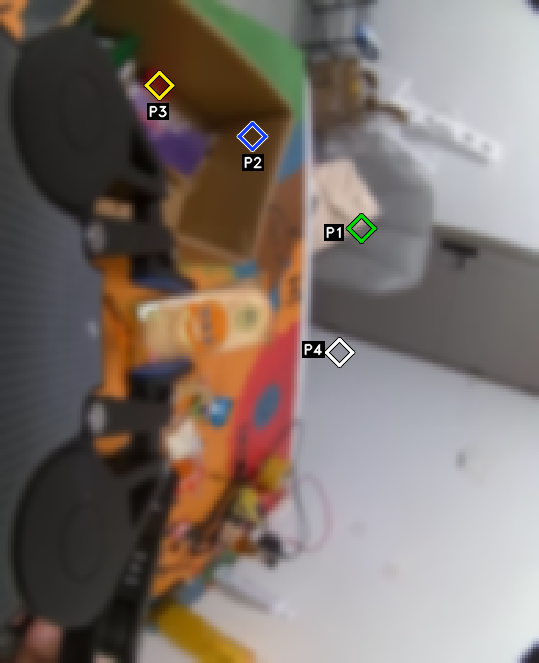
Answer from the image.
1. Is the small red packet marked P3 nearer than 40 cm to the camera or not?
yep
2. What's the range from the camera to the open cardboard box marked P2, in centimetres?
around 25.1 cm
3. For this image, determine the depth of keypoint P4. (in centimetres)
around 199.9 cm
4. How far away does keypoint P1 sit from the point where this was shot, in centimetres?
around 102.4 cm
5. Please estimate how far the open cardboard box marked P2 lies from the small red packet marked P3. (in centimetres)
around 10.3 cm
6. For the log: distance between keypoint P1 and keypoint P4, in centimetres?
around 111.5 cm
